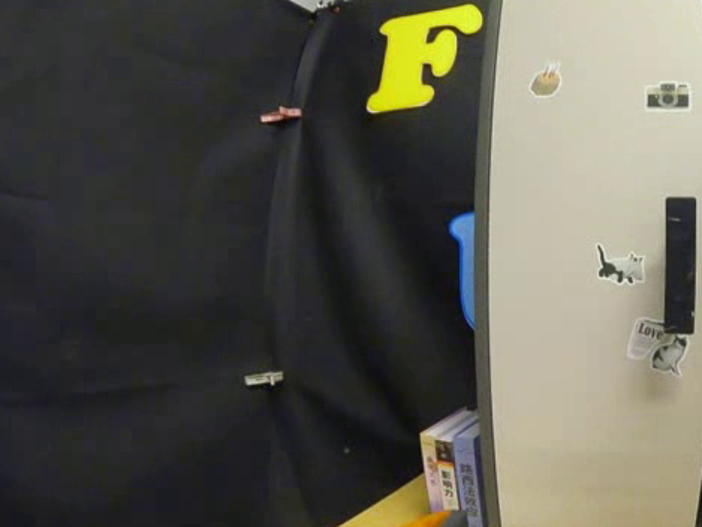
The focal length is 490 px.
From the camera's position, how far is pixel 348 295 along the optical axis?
1169 millimetres

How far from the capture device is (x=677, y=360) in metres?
0.383

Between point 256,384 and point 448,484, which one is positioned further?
point 256,384

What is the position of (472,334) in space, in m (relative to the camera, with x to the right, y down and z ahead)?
(0.256, 0.173, 0.991)

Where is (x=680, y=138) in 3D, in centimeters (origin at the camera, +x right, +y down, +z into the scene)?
(31.2, -15.3, 38.0)

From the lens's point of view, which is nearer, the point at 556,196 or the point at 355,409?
the point at 556,196

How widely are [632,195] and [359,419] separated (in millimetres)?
962

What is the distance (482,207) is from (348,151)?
2.299ft

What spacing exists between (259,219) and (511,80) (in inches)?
32.78

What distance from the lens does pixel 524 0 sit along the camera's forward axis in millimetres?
510

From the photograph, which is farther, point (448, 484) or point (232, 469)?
point (232, 469)

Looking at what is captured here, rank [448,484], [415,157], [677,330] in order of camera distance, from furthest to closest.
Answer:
[415,157] → [448,484] → [677,330]

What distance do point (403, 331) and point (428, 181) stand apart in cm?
38.4

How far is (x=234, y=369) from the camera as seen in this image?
1155 mm

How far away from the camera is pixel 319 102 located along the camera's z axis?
123.5 cm

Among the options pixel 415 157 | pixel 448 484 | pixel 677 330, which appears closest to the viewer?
pixel 677 330

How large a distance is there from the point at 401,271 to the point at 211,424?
2.055 ft

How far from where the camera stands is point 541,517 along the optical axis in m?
0.500

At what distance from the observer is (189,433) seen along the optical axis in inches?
41.14

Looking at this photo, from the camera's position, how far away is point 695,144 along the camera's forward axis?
368 mm

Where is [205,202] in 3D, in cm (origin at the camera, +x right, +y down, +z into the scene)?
(-36.3, -15.9, 111.9)

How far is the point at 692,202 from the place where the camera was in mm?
345

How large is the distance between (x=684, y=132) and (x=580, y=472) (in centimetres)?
45.5
